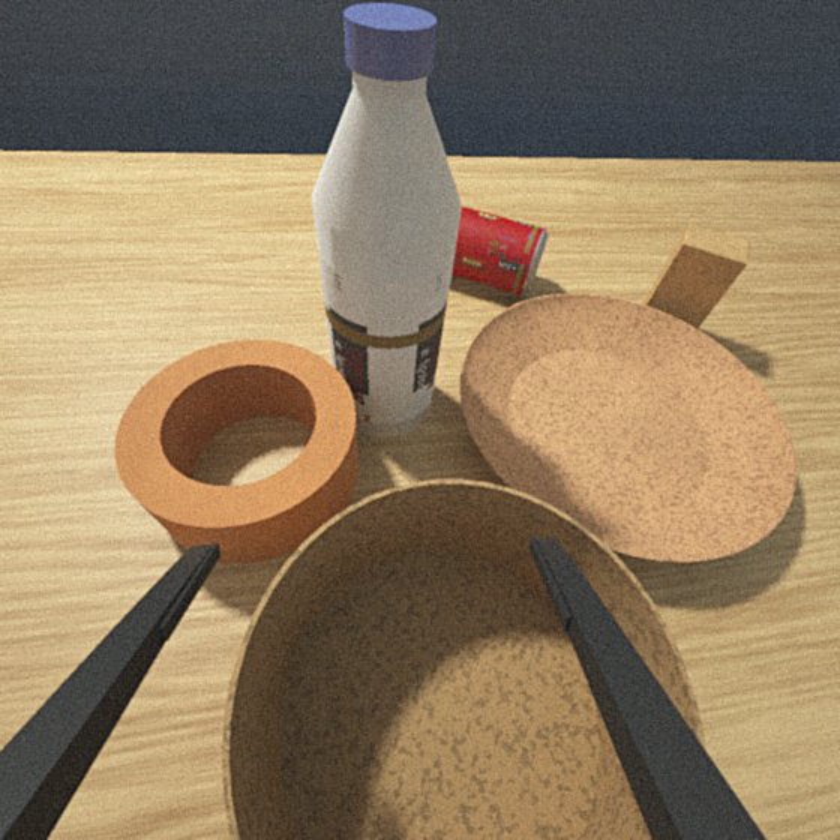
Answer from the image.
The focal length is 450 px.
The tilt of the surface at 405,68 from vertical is 0°.
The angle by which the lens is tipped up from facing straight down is 36°.
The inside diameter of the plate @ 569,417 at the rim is 0.20 m.
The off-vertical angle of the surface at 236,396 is 0°.
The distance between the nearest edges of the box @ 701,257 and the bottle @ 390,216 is 0.18 m.
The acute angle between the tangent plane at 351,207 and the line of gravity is 26°.
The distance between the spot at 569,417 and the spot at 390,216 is 0.19 m.
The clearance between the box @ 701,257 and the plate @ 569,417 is 0.01 m.
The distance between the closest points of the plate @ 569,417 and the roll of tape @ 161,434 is 0.06 m.
